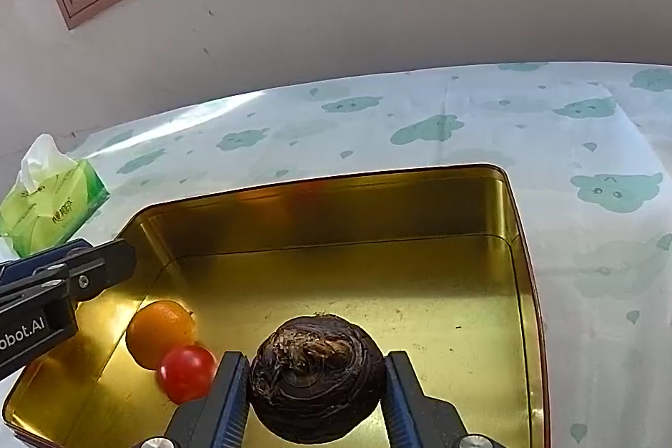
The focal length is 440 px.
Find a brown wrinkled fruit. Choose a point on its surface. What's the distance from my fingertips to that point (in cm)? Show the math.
Where the fingertips would meet: pixel (316, 374), depth: about 12.9 cm
Brown wrinkled fruit: pixel (317, 377), depth: about 10.5 cm
Forward = object depth - fingertip depth = 10.5 - 12.9 = -2.4 cm
Right of the fingertips: about 0.0 cm
Down from the fingertips: about -0.6 cm
Distance = sqrt(forward^2 + right^2 + down^2) = sqrt((-2.4)^2 + 0.0^2 + (-0.6)^2) = 2.5 cm
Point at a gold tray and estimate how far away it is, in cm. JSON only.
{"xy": [421, 257], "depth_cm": 24.6}
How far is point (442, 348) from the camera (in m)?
0.196
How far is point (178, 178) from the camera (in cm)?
43.7
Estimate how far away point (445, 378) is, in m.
0.183
